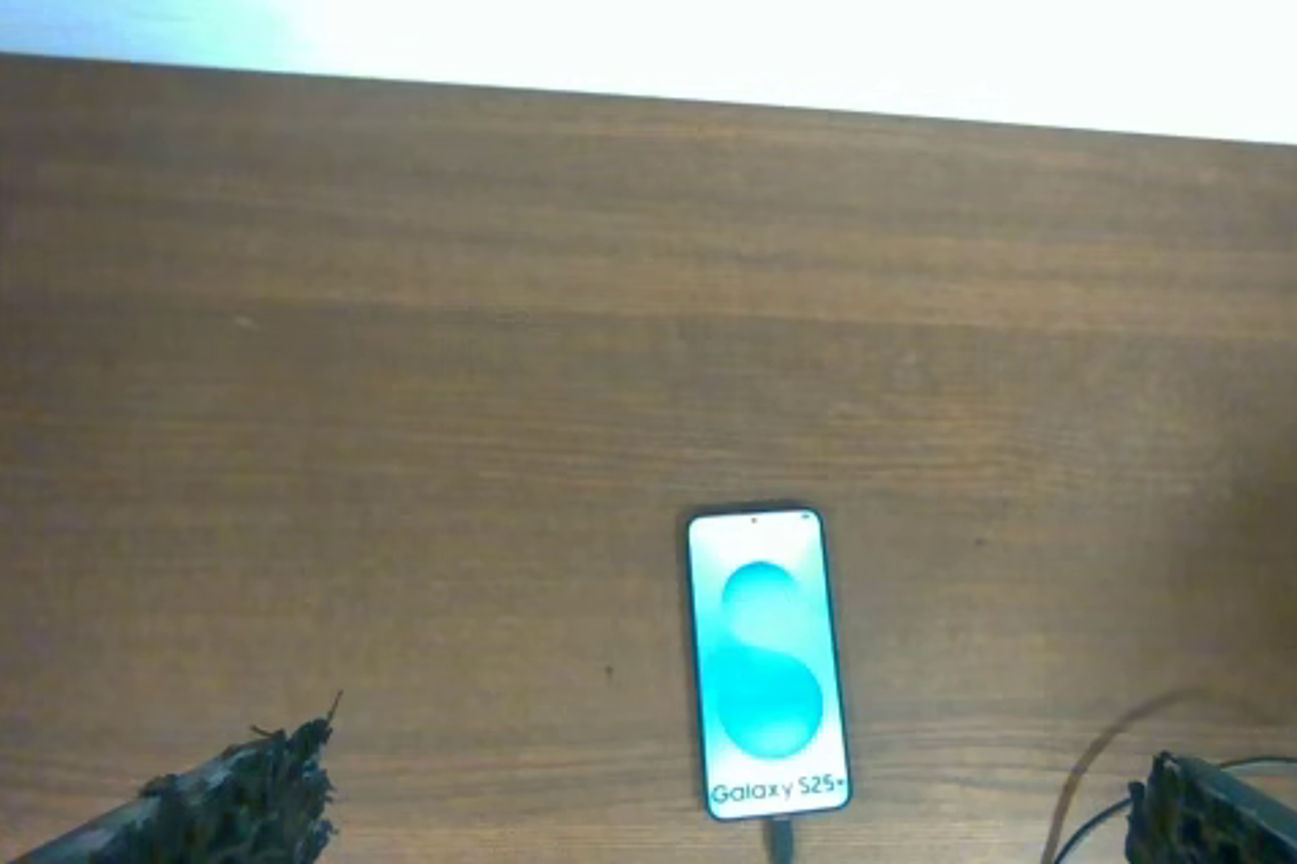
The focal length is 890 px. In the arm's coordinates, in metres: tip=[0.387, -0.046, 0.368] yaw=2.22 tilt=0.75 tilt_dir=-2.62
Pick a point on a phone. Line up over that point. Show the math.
Phone: at (775, 745)
Spot straight below the gripper: (654, 754)
Offset right in the image ≈ 0.063 m
Offset up in the image ≈ 0.005 m
Image right, in the arm's axes = (cos(yaw), sin(yaw)) = (cos(2.22), sin(2.22)) = (-0.605, 0.797)
Image up, in the arm's axes = (-sin(yaw), cos(yaw)) = (-0.797, -0.605)
Move = offset right · image right + offset up · image up = 0.063 · (-0.605, 0.797) + 0.005 · (-0.797, -0.605) = (-0.042, 0.047) m
Target = tip + move = (0.387, -0.046) + (-0.042, 0.047) = (0.345, 0.001) m
Distance to move = √((-0.042)² + 0.047²) = 0.063 m
Lined up before the move (within 0.02 m)? 0.063 ≥ 0.02, so no
